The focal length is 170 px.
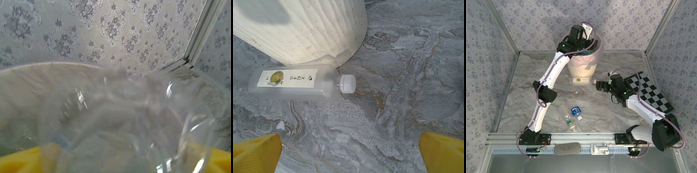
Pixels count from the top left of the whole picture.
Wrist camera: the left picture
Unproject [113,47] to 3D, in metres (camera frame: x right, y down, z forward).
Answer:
(-0.005, -0.095, 0.407)

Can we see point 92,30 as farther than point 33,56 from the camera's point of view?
Yes

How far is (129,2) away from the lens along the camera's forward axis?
1.144ft

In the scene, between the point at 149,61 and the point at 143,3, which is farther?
the point at 149,61

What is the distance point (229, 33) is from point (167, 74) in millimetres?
233

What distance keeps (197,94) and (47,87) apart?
48.7 centimetres

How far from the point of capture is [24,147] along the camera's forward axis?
24.5cm

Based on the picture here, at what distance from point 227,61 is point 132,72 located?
1.136 ft

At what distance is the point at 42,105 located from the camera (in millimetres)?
226

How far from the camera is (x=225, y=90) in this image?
1.861 feet

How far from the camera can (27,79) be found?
0.19m

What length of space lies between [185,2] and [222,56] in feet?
0.85

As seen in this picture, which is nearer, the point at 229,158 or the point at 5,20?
the point at 229,158

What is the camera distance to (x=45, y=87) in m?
0.21

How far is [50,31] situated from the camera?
28.8 cm

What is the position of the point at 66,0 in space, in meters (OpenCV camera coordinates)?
(-0.080, -0.140, 0.272)

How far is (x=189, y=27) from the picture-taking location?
566 millimetres
